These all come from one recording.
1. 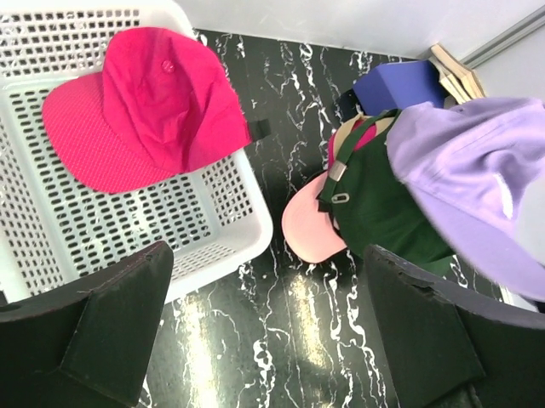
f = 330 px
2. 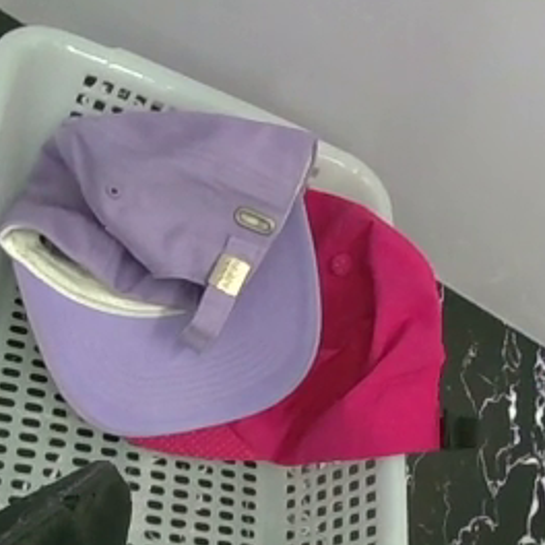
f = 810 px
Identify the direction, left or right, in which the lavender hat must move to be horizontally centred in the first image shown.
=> Left.
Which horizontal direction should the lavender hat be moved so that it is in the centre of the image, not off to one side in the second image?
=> Right.
